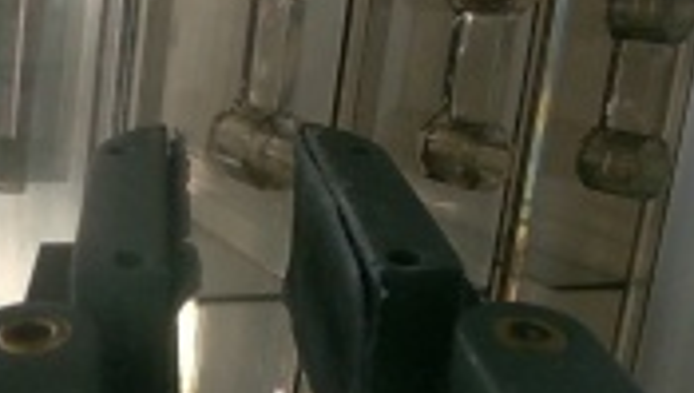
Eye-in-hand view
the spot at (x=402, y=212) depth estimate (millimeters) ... 88
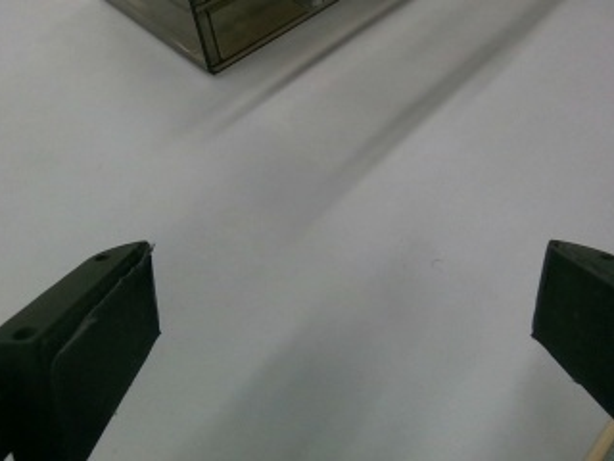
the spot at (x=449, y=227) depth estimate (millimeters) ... 172
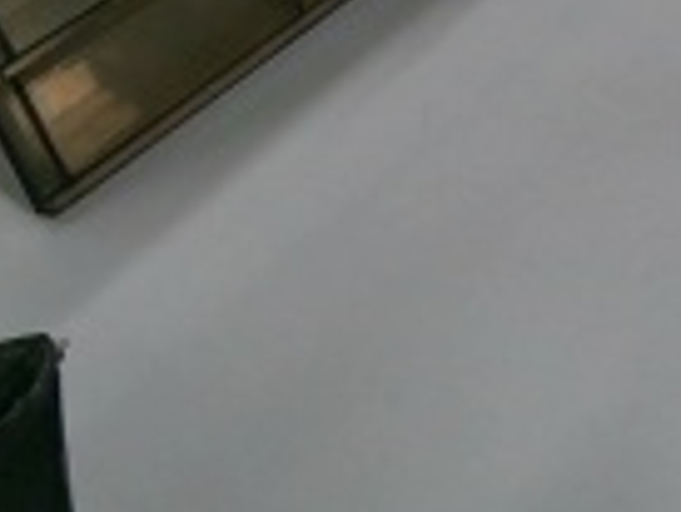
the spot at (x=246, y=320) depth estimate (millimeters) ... 214
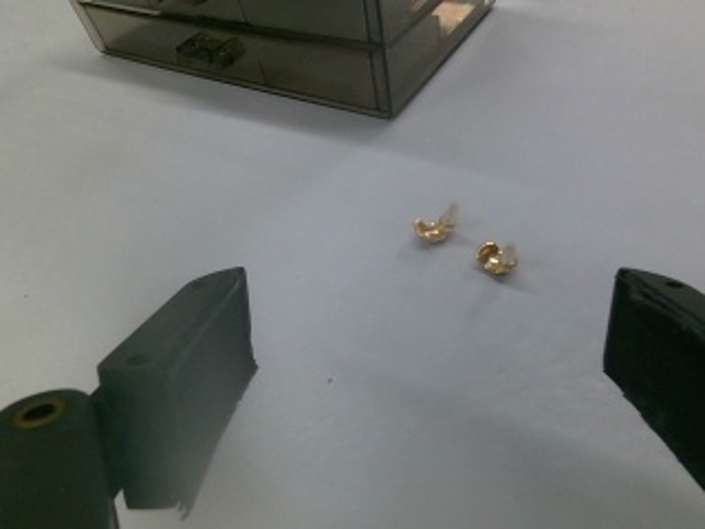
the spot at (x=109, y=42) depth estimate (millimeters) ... 321
